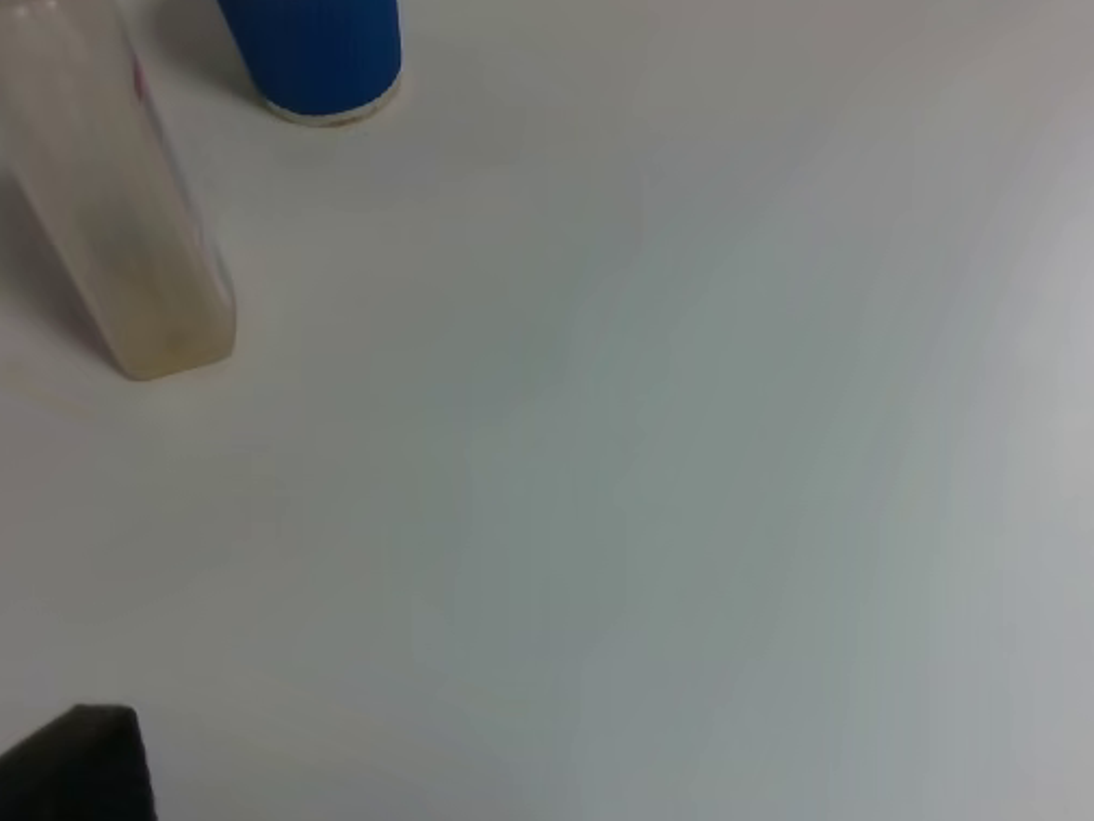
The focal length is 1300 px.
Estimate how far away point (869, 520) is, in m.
0.400
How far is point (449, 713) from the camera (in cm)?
36.1
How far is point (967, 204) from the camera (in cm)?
48.5
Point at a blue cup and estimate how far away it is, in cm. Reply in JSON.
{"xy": [313, 37], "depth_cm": 46.0}
